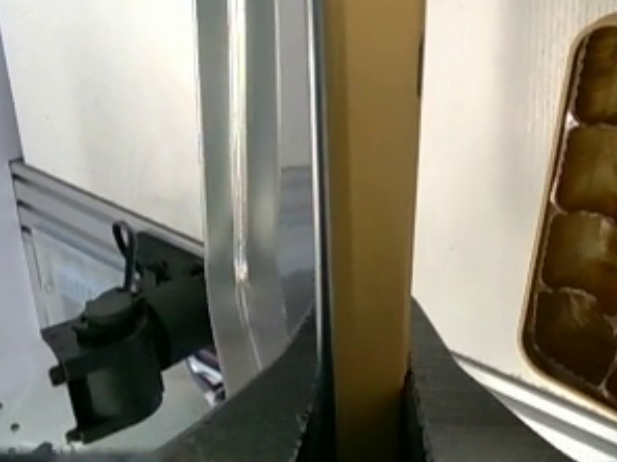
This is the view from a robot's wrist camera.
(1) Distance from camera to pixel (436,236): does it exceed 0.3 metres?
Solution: Yes
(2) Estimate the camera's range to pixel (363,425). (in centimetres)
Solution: Roughly 10.2 centimetres from the viewpoint.
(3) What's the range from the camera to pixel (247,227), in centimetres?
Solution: 28.0 centimetres from the camera.
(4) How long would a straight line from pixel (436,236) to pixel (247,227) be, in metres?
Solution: Straight line: 0.232 metres.
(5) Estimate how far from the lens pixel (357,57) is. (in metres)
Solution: Approximately 0.088 metres.
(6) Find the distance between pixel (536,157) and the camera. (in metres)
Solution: 0.422 metres, roughly.
